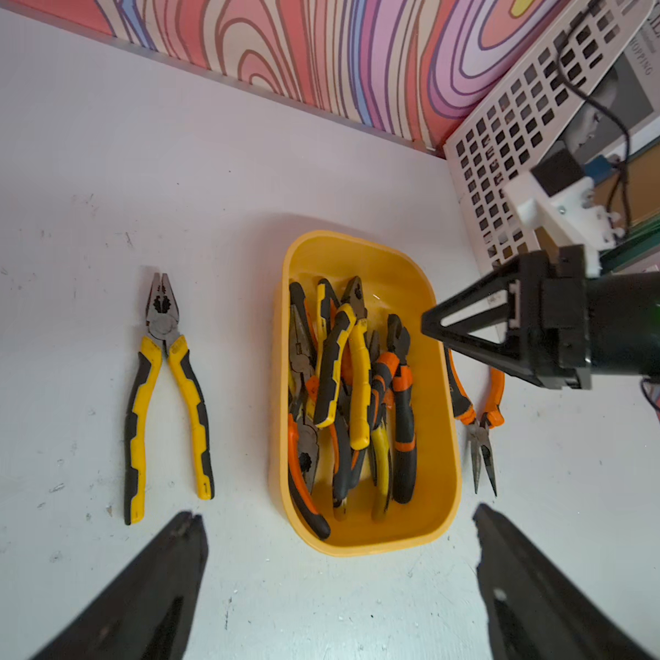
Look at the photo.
- Would the pliers seen at 164,340 remain out ahead of the end effector after it moves 10 cm forward?
A. Yes
B. No
- A
- Is the pliers seen at 164,340 on the left or right of the gripper as seen in the photo?
A. left
B. right
- A
